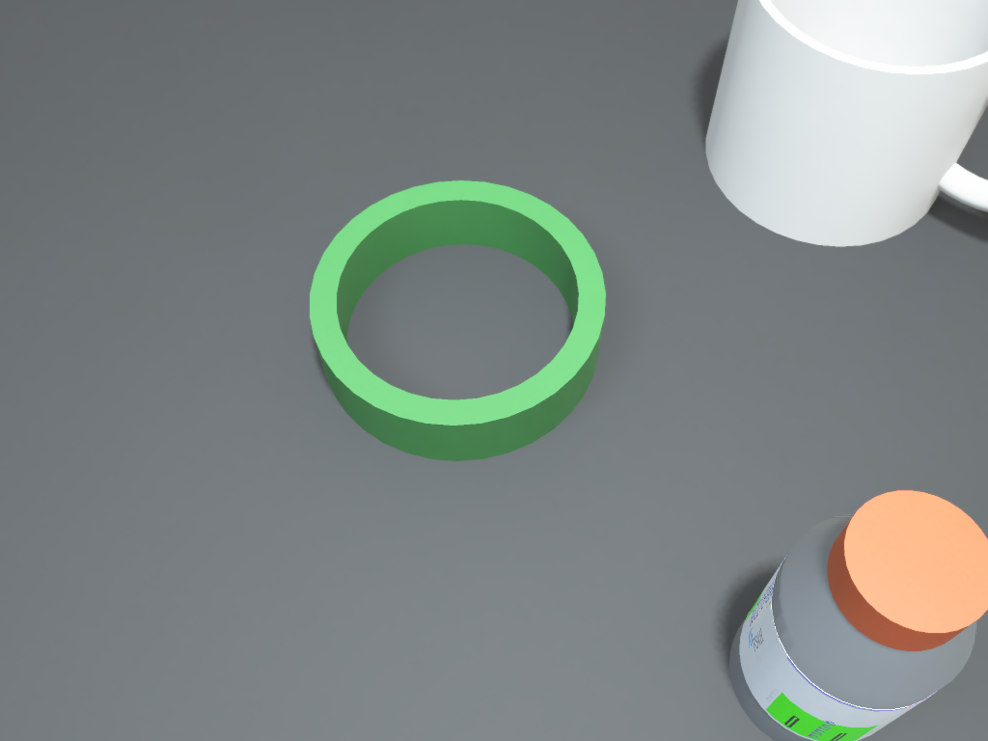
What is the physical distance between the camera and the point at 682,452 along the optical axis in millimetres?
317

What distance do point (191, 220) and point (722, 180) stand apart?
19.2cm

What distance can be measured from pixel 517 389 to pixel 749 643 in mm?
96

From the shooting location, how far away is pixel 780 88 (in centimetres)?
31.3

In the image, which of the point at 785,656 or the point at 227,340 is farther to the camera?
the point at 227,340

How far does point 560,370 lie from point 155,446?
129 mm

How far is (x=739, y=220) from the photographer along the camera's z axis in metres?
0.363

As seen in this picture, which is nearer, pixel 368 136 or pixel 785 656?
pixel 785 656

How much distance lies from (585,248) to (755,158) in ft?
0.223

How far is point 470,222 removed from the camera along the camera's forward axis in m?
0.348

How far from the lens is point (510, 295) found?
1.141 feet

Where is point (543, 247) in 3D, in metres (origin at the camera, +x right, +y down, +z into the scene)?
(0.017, -0.041, 0.340)

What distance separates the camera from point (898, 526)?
8.19 inches

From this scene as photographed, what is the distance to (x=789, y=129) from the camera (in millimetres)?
321

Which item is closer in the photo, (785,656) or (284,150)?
(785,656)

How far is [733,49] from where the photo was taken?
33.3 centimetres

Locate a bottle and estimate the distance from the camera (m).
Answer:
(863, 619), 0.206 m

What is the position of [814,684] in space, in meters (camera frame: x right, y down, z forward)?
(0.072, 0.070, 0.228)
